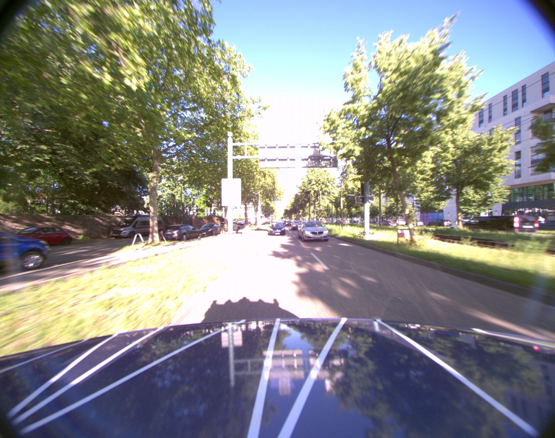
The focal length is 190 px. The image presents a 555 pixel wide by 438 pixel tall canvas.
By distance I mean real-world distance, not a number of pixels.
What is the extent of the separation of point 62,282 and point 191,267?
3016mm

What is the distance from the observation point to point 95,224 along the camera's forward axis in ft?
66.2

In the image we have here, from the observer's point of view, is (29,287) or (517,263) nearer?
(29,287)

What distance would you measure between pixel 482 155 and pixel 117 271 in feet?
82.3

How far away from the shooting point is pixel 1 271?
20.3ft

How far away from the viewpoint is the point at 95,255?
34.9 feet

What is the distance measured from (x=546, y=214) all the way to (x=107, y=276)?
53653mm

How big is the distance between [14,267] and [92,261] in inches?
104

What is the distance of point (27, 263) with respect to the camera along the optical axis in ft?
21.3

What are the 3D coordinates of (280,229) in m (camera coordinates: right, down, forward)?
(0.25, 0.88, 21.90)

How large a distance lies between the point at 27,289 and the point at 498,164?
26.2m

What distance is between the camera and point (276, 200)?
174 ft

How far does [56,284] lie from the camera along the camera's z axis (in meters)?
4.85

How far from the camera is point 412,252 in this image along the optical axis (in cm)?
784

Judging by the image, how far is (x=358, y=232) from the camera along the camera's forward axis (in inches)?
657

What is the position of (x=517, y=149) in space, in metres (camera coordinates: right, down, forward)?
(40.14, -12.12, 32.79)

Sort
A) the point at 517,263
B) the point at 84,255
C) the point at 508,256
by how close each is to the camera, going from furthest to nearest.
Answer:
the point at 84,255 > the point at 508,256 > the point at 517,263

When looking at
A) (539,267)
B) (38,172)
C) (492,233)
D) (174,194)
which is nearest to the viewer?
(539,267)

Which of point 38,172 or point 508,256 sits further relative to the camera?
point 38,172

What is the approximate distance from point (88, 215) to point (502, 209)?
64.8 metres

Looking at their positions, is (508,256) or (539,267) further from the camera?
(508,256)

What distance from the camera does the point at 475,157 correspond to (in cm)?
1656

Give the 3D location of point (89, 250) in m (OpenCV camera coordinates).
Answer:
(-11.76, 1.83, 12.12)
